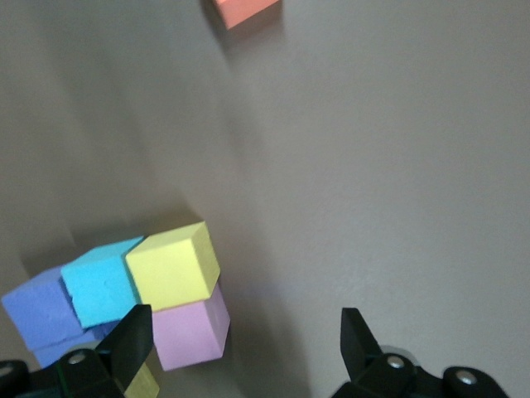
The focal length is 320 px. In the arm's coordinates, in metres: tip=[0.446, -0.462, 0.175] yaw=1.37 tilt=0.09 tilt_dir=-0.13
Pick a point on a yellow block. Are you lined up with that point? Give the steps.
Yellow block: pixel (174, 267)
Going straight down, the gripper lands at: (256, 231)
Error right in the image ≈ -0.073 m
Error up in the image ≈ -0.017 m
Image right, in the arm's axes = (cos(yaw), sin(yaw)) = (cos(1.37), sin(1.37)) = (0.199, 0.980)
Image up, in the arm's axes = (-sin(yaw), cos(yaw)) = (-0.980, 0.199)
Move = error right × image right + error up × image up = -0.073 × (0.199, 0.980) + (-0.017) × (-0.980, 0.199) = (0.002, -0.075) m
Goal = tip + move = (0.446, -0.462) + (0.002, -0.075) = (0.448, -0.537) m
Distance to move = √(0.002² + (-0.075)²) = 0.075 m
Lined up (within 0.02 m)? 0.075 ≥ 0.02, so no
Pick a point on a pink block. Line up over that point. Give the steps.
Pink block: pixel (190, 332)
Going straight down, the gripper lands at: (256, 231)
Error right in the image ≈ -0.062 m
Error up in the image ≈ -0.079 m
Image right, in the arm's axes = (cos(yaw), sin(yaw)) = (cos(1.37), sin(1.37)) = (0.199, 0.980)
Image up, in the arm's axes = (-sin(yaw), cos(yaw)) = (-0.980, 0.199)
Move = error right × image right + error up × image up = -0.062 × (0.199, 0.980) + (-0.079) × (-0.980, 0.199) = (0.065, -0.076) m
Goal = tip + move = (0.446, -0.462) + (0.065, -0.076) = (0.511, -0.538) m
Distance to move = √(0.065² + (-0.076)²) = 0.100 m
Lined up before moving (within 0.02 m)? 0.100 ≥ 0.02, so no
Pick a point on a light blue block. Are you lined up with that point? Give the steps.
Light blue block: pixel (98, 281)
Going straight down, the gripper lands at: (256, 231)
Error right in the image ≈ -0.145 m
Error up in the image ≈ -0.030 m
Image right, in the arm's axes = (cos(yaw), sin(yaw)) = (cos(1.37), sin(1.37)) = (0.199, 0.980)
Image up, in the arm's axes = (-sin(yaw), cos(yaw)) = (-0.980, 0.199)
Move = error right × image right + error up × image up = -0.145 × (0.199, 0.980) + (-0.030) × (-0.980, 0.199) = (0.001, -0.148) m
Goal = tip + move = (0.446, -0.462) + (0.001, -0.148) = (0.447, -0.610) m
Distance to move = √(0.001² + (-0.148)²) = 0.148 m
Lined up (within 0.02 m)? 0.148 ≥ 0.02, so no
